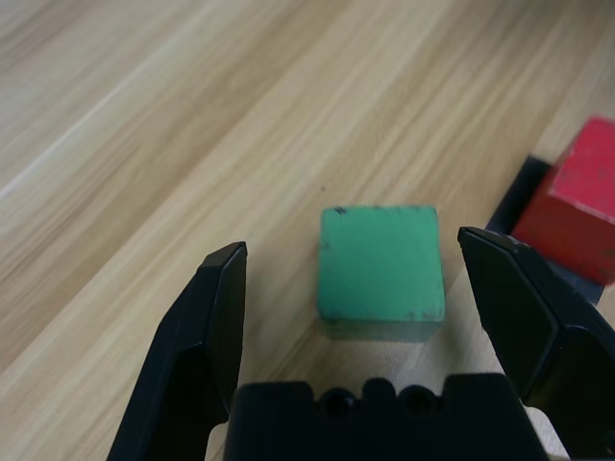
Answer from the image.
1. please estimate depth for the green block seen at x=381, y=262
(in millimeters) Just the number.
126
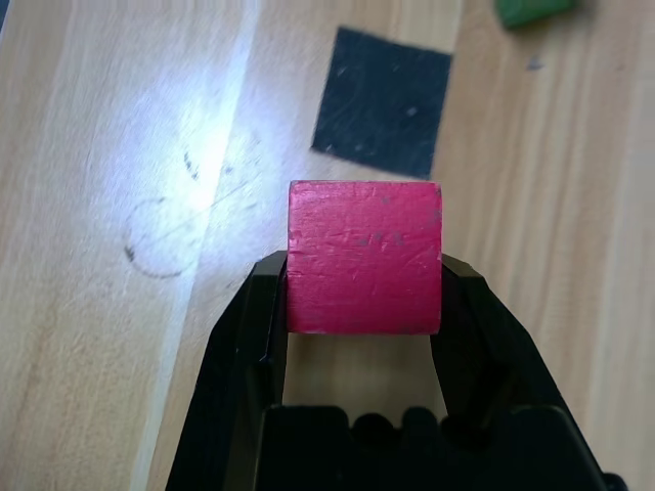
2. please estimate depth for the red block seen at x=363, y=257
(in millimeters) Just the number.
109
